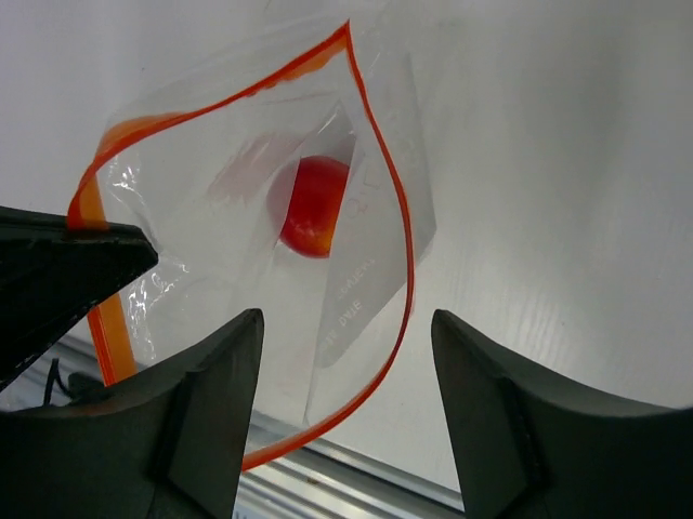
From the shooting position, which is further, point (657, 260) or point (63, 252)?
point (657, 260)

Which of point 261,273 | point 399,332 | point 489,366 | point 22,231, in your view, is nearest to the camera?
point 489,366

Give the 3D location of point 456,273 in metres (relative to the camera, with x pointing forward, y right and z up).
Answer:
(0.330, 0.082, -0.007)

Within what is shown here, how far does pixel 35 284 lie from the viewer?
5.18 inches

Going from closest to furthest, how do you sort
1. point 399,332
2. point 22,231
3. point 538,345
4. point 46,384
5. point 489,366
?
point 489,366 → point 22,231 → point 538,345 → point 399,332 → point 46,384

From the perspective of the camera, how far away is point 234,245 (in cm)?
41.9

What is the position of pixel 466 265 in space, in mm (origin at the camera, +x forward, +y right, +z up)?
(326, 88, -1)

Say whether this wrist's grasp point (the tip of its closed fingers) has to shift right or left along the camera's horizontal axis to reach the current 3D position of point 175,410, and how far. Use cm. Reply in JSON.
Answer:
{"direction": "left", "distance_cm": 3.0}

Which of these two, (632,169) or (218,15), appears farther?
(218,15)

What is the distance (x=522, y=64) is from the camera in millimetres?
282

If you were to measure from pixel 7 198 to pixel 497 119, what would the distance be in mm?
646

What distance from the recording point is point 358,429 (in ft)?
1.315

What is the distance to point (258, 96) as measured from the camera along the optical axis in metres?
0.377

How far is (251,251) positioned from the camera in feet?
1.353

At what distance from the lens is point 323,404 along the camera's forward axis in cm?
41.2

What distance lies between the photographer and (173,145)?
1.395 ft

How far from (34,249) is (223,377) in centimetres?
7.8

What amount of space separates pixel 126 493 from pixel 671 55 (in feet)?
1.085

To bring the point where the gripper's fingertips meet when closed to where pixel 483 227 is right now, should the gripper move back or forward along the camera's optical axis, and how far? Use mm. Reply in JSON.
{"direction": "forward", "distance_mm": 166}

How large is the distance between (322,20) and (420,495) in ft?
1.383

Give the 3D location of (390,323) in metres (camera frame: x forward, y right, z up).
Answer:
(0.364, 0.034, -0.051)

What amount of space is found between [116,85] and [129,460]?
0.498 metres

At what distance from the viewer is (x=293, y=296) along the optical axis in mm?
402

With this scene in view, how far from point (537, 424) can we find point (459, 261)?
268mm

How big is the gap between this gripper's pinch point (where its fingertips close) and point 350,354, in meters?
0.247

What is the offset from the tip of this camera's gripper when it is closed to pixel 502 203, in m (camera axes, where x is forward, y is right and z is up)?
(0.156, 0.112, 0.063)

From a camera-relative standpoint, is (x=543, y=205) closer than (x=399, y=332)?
Yes
